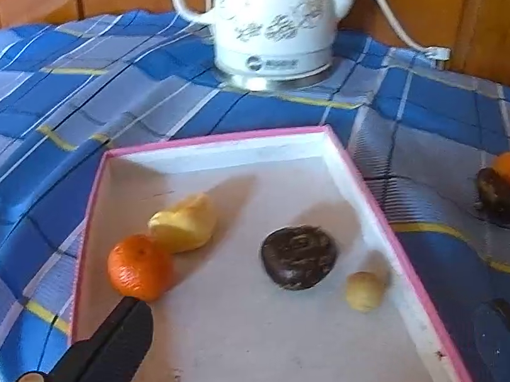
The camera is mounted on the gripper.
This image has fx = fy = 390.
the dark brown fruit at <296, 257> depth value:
22 centimetres
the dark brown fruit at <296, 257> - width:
4 centimetres
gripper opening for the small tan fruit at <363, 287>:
2 centimetres
